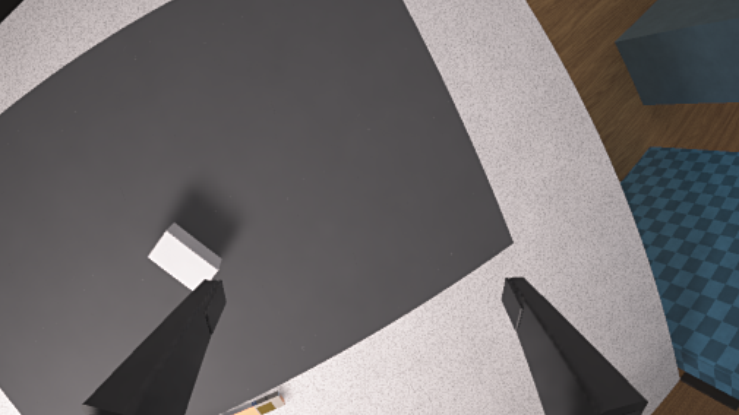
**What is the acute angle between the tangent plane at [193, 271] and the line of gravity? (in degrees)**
90 deg.

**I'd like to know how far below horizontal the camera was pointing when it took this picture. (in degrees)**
72 deg.

